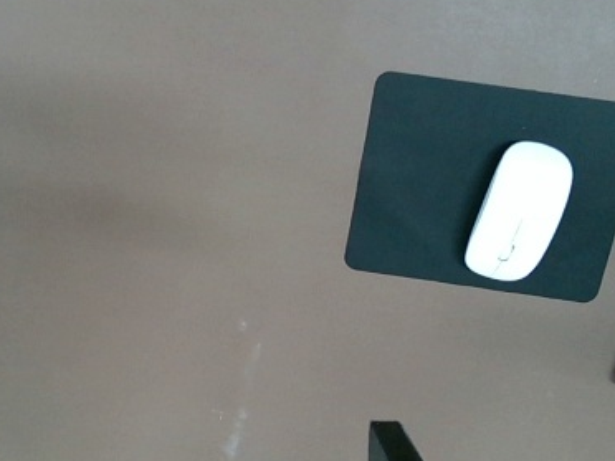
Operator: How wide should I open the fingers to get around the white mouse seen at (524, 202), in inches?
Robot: 2.3 in
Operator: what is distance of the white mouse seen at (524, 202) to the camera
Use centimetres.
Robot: 48.2 cm
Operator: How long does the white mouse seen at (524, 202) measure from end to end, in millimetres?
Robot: 110 mm
